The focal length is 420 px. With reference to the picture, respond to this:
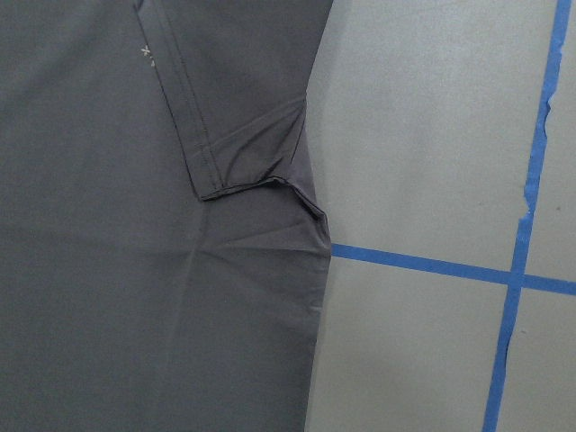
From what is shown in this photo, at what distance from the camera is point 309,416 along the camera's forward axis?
1.062 feet

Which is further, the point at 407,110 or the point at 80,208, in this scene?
the point at 80,208

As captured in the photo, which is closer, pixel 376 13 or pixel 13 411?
pixel 376 13

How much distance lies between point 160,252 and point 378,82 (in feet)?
0.708

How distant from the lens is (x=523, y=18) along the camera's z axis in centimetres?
30.8

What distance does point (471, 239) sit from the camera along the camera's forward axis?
0.312 metres

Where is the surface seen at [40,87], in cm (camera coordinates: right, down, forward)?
(-20.4, -10.4, 34.0)

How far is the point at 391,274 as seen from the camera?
0.318m

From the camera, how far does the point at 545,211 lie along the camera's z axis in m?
0.307

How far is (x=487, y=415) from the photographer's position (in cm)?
31.1

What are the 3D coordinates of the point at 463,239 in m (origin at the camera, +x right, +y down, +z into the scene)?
(0.131, 0.019, 0.313)

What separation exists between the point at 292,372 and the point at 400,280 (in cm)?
11.0

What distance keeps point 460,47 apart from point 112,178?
0.948 feet

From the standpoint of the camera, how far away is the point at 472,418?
0.312 metres

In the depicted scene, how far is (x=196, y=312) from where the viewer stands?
12.98 inches

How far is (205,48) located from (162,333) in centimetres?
22.9

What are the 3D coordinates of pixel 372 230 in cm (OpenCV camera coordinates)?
(6.4, 1.2, 31.9)

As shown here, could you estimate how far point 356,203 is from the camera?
32.0cm

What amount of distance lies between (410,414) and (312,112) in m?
0.244

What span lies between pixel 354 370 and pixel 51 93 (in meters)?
0.329
